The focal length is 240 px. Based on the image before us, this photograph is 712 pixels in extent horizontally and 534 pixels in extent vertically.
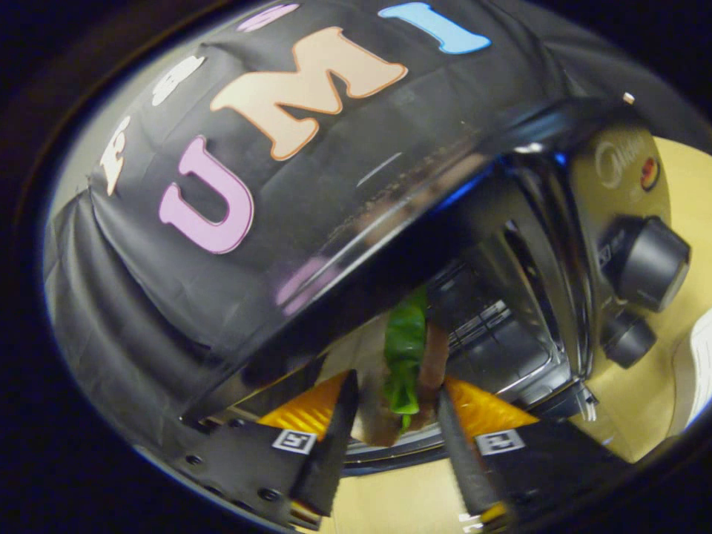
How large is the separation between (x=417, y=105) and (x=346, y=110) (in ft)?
0.487

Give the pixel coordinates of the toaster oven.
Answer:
[518, 326]

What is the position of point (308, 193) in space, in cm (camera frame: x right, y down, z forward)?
(-10.9, -18.5, 50.9)

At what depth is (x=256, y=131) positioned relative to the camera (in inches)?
16.85

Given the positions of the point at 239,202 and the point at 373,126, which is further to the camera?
the point at 239,202

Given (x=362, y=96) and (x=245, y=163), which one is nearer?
(x=362, y=96)

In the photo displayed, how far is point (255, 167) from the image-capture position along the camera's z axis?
1.558ft

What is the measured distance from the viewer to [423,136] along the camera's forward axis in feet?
1.425

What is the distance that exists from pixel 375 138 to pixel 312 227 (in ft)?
0.870

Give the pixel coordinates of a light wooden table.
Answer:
(711, 223)

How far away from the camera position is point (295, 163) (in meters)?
0.473

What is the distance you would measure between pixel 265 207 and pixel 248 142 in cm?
18.7

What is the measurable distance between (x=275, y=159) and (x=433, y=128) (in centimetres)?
34.6

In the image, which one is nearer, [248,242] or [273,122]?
[273,122]

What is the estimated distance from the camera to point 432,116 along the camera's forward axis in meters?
0.407

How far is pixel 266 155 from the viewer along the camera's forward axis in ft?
1.512

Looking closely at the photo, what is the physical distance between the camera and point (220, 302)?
657mm

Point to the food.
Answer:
[406,356]

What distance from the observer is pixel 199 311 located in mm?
667

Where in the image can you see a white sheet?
(707, 363)

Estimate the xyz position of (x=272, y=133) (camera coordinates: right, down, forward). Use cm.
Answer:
(-19.9, -33.0, 43.2)
